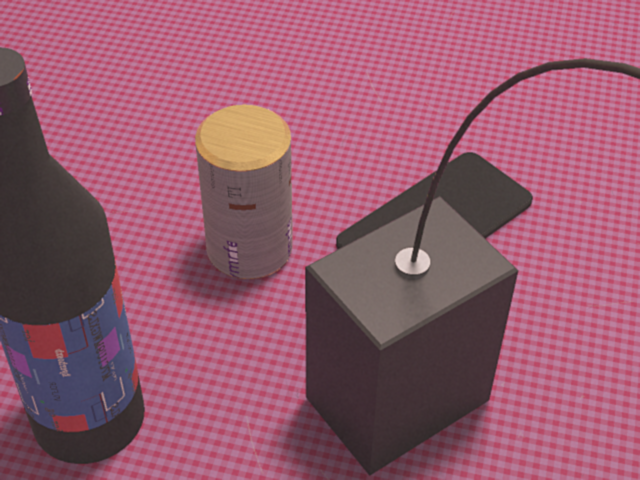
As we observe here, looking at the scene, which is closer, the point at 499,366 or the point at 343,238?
the point at 499,366

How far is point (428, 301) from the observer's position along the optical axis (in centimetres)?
62.2

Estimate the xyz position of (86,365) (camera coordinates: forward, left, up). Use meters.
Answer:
(0.637, 0.137, -0.074)

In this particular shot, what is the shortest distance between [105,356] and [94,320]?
0.037 meters

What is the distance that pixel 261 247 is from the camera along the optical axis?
78.8 cm

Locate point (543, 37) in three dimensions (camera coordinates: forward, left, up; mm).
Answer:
(1015, -209, 190)

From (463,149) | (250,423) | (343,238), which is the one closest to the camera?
(250,423)

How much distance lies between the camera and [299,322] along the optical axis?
31.11 inches

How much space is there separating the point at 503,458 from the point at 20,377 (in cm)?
31.4

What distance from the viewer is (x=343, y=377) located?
66.7cm

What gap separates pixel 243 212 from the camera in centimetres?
75.7

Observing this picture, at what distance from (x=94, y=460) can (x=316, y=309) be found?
7.32 inches

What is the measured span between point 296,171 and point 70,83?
0.756ft

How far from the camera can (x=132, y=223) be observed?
85.4cm

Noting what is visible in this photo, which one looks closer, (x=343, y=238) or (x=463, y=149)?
(x=343, y=238)

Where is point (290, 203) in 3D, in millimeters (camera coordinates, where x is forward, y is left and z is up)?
(788, 21, 27)

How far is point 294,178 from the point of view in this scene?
2.915 feet

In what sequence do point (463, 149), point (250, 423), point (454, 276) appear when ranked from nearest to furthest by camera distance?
point (454, 276), point (250, 423), point (463, 149)

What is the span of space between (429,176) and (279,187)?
172mm

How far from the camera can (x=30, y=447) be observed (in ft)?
2.359

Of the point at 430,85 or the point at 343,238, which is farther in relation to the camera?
the point at 430,85

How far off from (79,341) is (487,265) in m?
0.241

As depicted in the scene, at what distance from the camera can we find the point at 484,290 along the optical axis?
2.070ft
